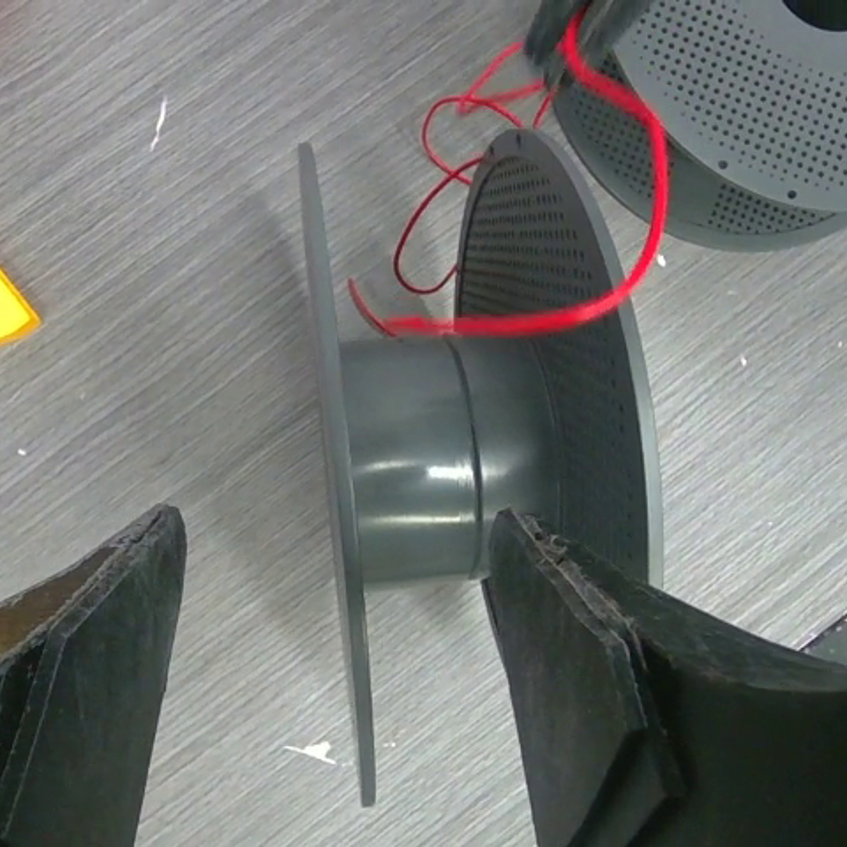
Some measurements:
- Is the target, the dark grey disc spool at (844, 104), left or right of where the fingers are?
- Should be right.
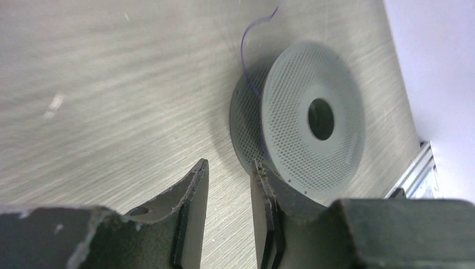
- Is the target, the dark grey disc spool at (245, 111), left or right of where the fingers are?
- Should be right.
